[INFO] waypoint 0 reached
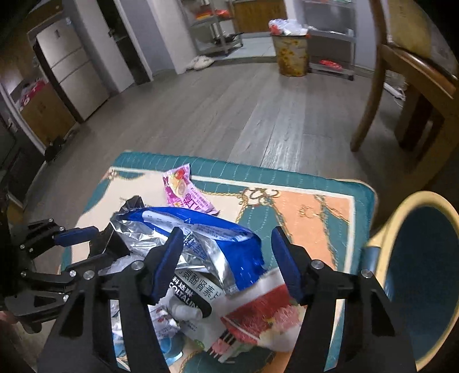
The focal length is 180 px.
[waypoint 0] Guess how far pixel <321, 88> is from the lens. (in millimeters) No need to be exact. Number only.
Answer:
769
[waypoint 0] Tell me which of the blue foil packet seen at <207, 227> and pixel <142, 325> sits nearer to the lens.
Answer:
pixel <142, 325>
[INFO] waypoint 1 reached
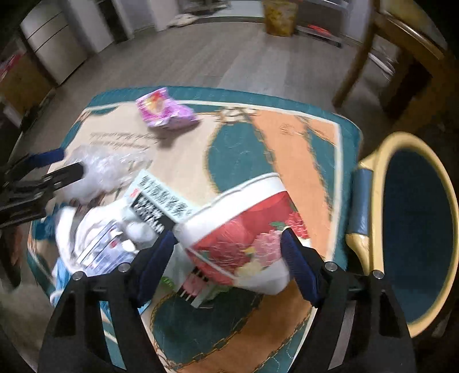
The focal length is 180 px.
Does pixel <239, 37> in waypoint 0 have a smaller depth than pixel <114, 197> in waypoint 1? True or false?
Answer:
false
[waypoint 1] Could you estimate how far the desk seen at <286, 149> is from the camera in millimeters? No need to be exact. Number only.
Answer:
174
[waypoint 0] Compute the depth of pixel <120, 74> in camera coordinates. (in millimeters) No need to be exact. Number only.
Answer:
1750
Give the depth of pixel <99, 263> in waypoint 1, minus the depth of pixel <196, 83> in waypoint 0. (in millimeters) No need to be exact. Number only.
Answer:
-1043
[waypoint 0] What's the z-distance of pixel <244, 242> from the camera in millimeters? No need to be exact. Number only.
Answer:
129
